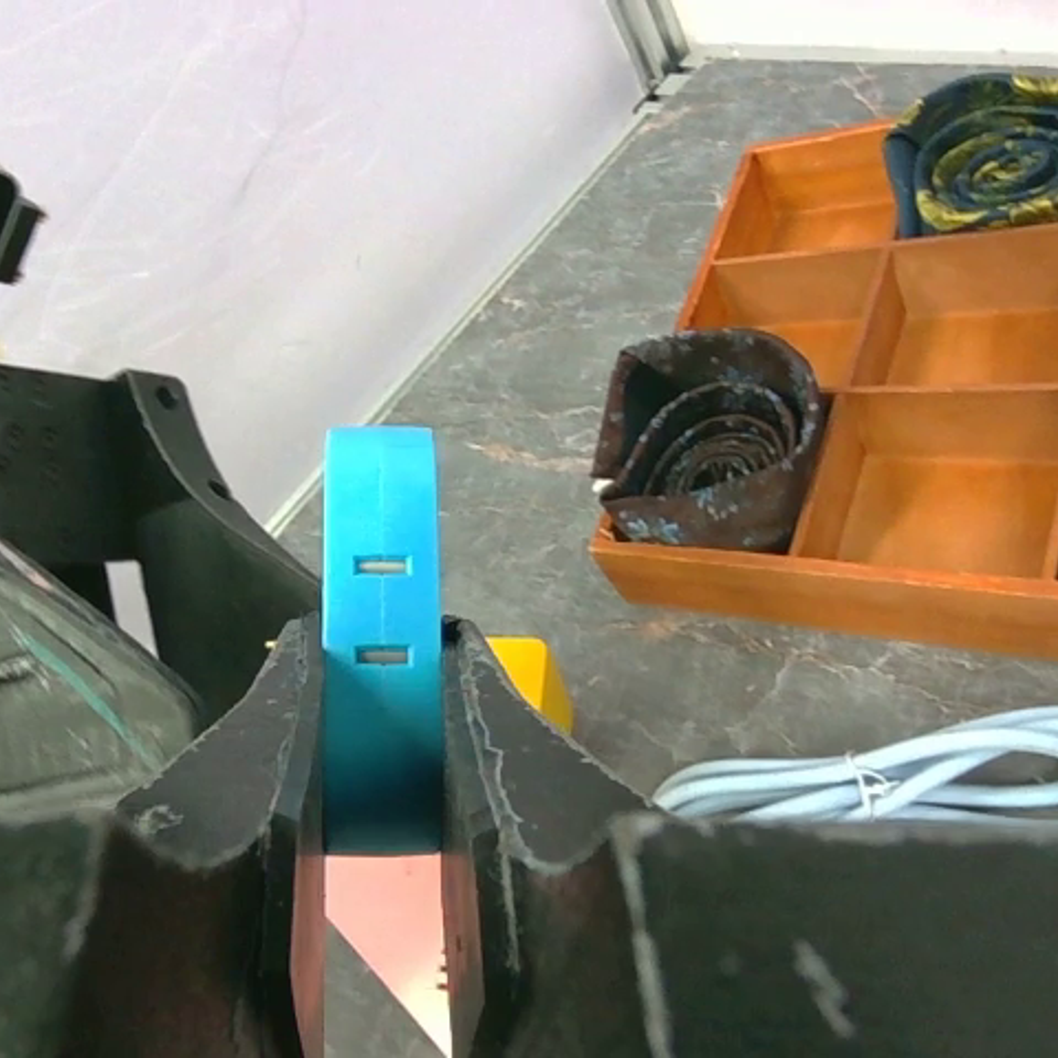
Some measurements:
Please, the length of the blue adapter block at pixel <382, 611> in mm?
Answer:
Approx. 60 millimetres.
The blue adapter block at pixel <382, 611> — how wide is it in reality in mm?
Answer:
Approx. 16 millimetres.
